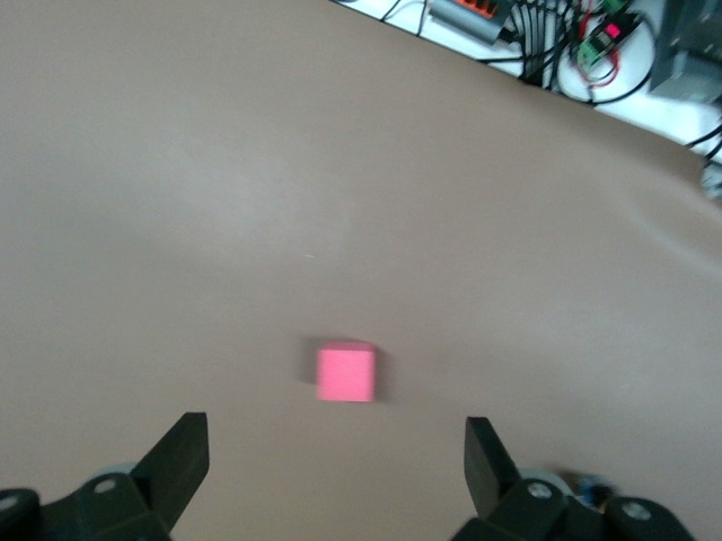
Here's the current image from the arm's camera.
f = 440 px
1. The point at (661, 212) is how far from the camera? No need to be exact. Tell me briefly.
The depth of the point at (661, 212) is 0.55 m.
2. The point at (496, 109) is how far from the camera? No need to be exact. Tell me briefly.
The depth of the point at (496, 109) is 0.56 m.
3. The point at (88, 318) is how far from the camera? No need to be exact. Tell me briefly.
The depth of the point at (88, 318) is 0.58 m.
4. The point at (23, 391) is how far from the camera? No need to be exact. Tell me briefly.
The depth of the point at (23, 391) is 0.59 m.
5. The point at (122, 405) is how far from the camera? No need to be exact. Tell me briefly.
The depth of the point at (122, 405) is 0.58 m.
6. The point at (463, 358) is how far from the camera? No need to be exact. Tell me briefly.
The depth of the point at (463, 358) is 0.56 m.
